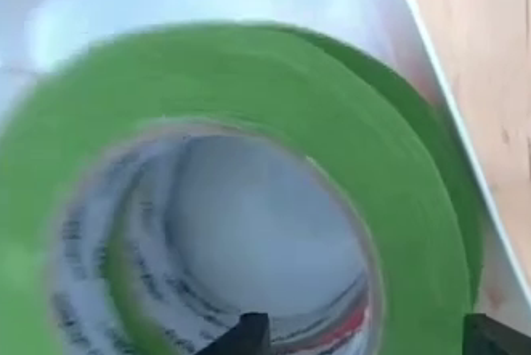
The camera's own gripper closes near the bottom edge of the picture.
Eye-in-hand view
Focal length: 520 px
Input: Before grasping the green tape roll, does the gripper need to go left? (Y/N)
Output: Y
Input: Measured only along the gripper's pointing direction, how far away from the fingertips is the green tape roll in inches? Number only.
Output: 0.5
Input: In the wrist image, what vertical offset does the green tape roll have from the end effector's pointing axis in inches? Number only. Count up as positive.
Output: 2.0
